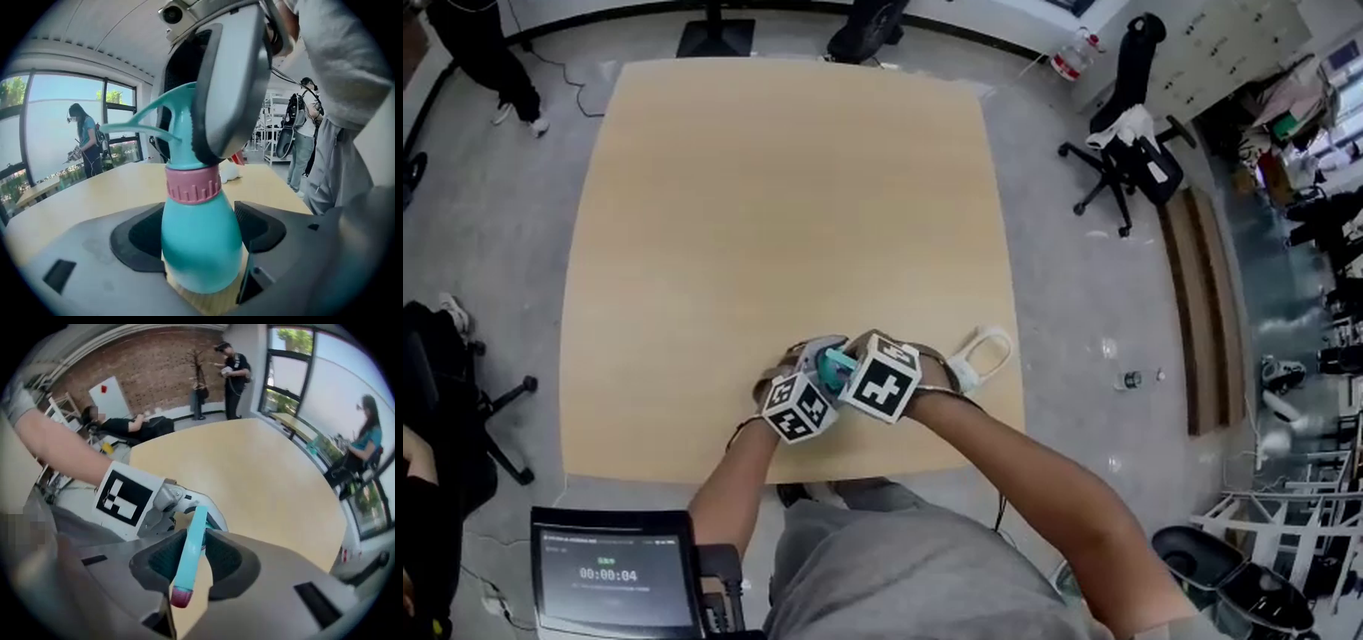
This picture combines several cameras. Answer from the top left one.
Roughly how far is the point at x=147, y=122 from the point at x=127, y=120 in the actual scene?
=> 0.54 m.
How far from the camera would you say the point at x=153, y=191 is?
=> 0.31 m.
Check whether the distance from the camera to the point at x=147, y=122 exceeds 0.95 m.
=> Yes.
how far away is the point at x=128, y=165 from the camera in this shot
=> 0.65 m.
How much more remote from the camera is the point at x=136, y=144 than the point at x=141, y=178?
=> 1.93 m.
